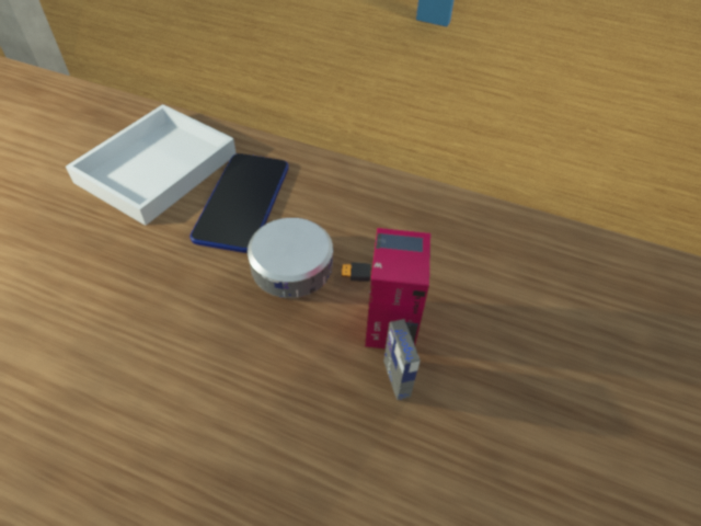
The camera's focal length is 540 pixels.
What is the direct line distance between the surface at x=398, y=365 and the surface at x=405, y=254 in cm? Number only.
9.2
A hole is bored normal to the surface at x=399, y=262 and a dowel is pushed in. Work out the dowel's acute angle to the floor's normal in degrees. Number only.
0
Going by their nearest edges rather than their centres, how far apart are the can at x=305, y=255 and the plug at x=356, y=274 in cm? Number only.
1.0
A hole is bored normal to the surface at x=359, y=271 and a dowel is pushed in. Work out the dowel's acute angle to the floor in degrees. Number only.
88
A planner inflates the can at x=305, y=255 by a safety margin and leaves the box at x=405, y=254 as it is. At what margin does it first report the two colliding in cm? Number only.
4.7
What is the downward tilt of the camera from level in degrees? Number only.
50
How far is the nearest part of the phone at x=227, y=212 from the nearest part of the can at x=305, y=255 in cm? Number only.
0.5
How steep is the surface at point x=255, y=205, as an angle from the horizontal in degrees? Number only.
0
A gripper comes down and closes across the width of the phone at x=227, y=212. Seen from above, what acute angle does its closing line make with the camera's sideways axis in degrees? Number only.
9
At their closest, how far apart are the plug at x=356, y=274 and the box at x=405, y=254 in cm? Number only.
2.1
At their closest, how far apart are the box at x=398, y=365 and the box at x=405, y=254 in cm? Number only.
0.8
